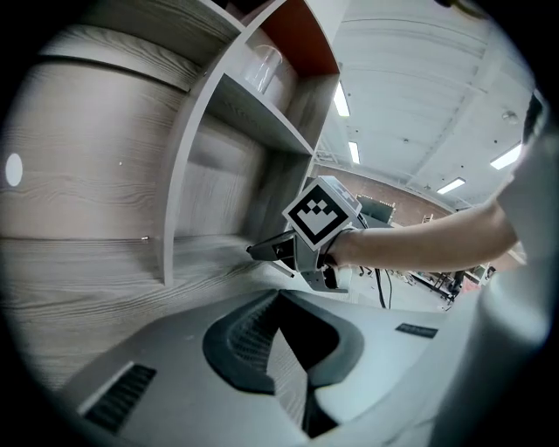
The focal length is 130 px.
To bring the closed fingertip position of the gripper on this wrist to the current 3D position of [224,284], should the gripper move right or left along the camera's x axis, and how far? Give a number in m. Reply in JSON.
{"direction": "left", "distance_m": 0.091}

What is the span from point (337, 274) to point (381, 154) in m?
4.23

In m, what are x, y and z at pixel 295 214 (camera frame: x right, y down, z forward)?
(0.022, -0.007, 0.157)

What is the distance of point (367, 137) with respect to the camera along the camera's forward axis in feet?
8.16

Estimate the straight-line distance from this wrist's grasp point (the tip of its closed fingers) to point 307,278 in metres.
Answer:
0.10

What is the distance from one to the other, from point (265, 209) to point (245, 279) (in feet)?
0.64

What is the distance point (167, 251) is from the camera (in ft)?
0.41

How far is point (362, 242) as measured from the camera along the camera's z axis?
151 mm

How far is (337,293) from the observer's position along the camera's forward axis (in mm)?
258

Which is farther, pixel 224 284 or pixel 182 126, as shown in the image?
pixel 224 284

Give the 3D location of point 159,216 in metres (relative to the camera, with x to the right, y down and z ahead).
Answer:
(-0.144, -0.004, 0.130)

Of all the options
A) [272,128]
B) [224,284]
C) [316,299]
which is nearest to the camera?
[316,299]

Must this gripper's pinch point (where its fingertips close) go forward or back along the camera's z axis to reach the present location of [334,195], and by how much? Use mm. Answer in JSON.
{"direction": "forward", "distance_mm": 26}

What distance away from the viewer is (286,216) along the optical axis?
0.16 m

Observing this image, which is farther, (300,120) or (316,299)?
(300,120)

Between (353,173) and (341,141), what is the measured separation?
4.765 ft

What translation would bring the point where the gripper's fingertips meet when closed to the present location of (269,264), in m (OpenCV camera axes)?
(-0.026, 0.048, 0.179)

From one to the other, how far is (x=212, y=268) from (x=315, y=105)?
44.5 centimetres

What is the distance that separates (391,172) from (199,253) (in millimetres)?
5283

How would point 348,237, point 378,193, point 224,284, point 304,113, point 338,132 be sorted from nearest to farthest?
point 348,237 → point 224,284 → point 304,113 → point 338,132 → point 378,193

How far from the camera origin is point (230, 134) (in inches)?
9.68

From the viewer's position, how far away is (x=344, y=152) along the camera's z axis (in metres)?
3.65

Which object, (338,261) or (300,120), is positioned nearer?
(338,261)

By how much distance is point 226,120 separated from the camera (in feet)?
0.68

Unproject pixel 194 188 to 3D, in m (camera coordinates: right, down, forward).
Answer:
(-0.170, -0.066, 0.241)

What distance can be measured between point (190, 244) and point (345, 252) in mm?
284

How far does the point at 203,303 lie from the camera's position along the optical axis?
14.0 cm
